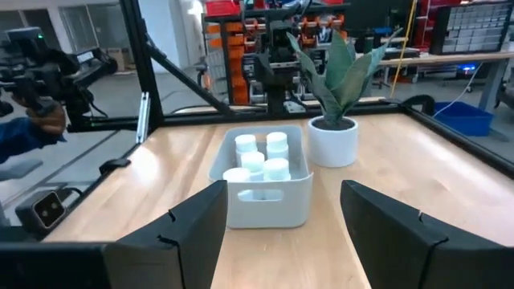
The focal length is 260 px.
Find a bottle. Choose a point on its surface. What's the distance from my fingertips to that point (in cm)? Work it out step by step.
Where the fingertips would meet: pixel (283, 190), depth ≈ 10.9 cm
Bottle: pixel (277, 148), depth ≈ 42.3 cm
Forward = object depth - fingertip depth = 42.3 - 10.9 = 31.4 cm
Right of the fingertips ≈ 2.1 cm
Down from the fingertips ≈ -1.5 cm
Straight-line distance = sqrt(forward^2 + right^2 + down^2) = sqrt(31.4^2 + 2.1^2 + (-1.5)^2) = 31.5 cm
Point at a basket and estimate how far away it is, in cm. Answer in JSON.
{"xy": [283, 213], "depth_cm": 33.5}
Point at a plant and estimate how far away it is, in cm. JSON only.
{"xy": [338, 91], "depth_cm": 44.4}
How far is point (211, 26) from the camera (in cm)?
251.0
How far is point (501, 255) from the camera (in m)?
0.042
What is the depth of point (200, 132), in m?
0.696
